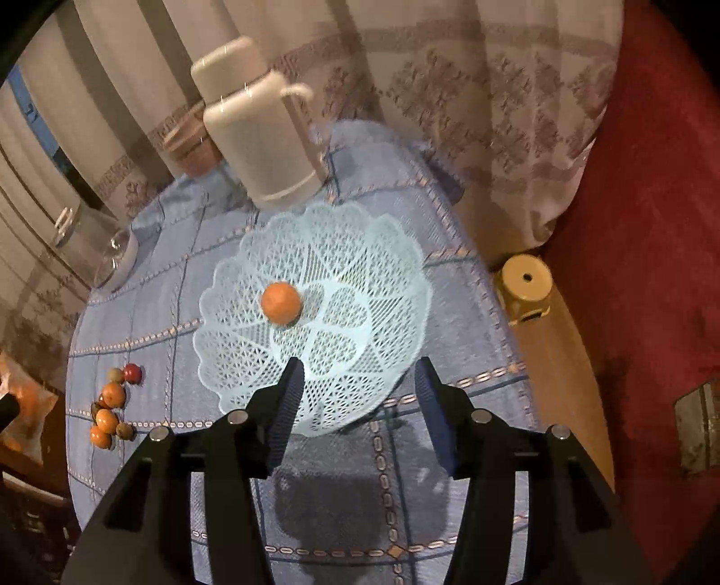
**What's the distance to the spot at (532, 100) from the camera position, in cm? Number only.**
40

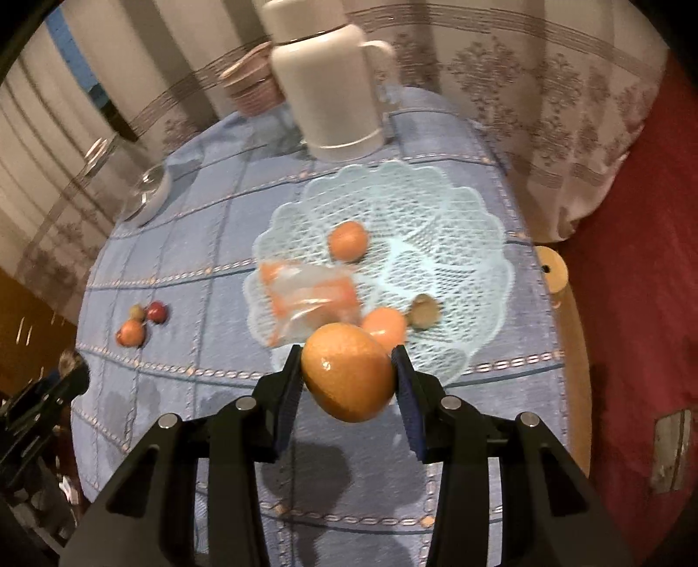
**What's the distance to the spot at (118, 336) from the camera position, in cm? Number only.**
29

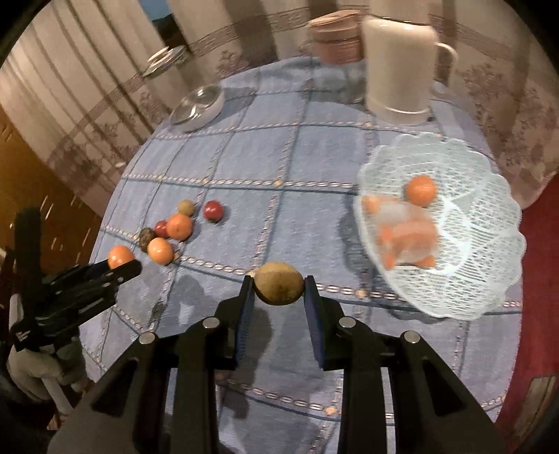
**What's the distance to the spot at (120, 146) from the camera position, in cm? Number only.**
72

